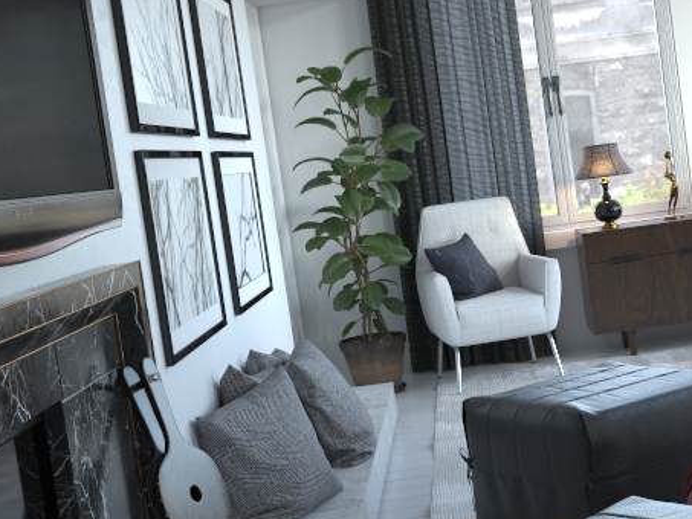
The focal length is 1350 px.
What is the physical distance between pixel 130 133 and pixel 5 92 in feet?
4.15

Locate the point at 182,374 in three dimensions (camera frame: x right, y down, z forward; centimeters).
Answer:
(-41, 29, 349)

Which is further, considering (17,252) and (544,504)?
(544,504)

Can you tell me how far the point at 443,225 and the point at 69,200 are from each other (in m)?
4.28

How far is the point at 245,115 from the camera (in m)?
5.05

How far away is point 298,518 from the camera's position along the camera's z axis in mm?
3594

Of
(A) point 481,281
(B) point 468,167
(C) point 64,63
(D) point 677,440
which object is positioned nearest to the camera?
(C) point 64,63

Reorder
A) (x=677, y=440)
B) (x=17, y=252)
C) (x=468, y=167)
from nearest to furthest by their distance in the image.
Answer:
(x=17, y=252) → (x=677, y=440) → (x=468, y=167)

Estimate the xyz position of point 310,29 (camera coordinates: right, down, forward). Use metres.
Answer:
(-0.17, -1.13, 6.72)

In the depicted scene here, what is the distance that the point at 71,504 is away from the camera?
2.38 meters

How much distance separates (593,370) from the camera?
3.92m

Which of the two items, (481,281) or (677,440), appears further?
(481,281)

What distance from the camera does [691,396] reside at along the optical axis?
11.5 ft

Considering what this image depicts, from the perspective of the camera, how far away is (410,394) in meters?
6.15

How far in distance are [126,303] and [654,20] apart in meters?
4.48

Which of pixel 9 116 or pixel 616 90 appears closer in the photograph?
pixel 9 116

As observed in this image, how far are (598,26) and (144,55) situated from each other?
367 centimetres

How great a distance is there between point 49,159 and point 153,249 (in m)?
1.12

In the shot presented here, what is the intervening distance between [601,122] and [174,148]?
3391mm

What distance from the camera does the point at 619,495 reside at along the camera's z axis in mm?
3359

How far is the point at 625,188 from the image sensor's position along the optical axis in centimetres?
668

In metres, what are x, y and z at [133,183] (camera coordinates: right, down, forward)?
(-0.49, -0.18, 3.24)

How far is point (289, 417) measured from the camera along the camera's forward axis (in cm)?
372
